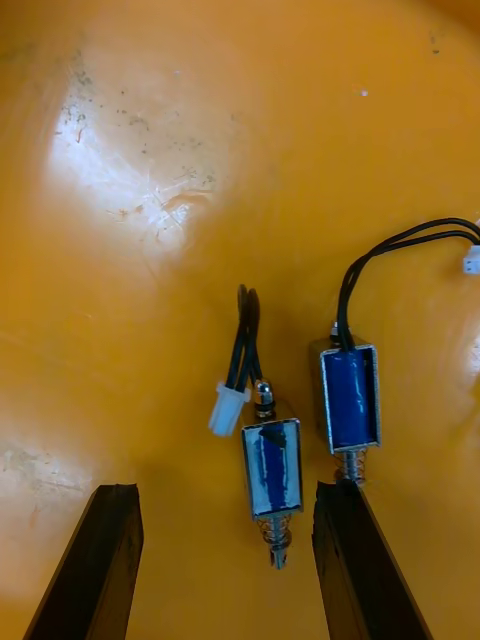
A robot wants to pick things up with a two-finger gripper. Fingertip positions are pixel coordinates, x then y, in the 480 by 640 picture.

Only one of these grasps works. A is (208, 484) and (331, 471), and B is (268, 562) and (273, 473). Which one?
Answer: A

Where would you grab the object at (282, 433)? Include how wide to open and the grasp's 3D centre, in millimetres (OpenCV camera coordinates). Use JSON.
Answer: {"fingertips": [[209, 500], [334, 483]], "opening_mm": 39, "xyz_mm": [13, 56, 120]}

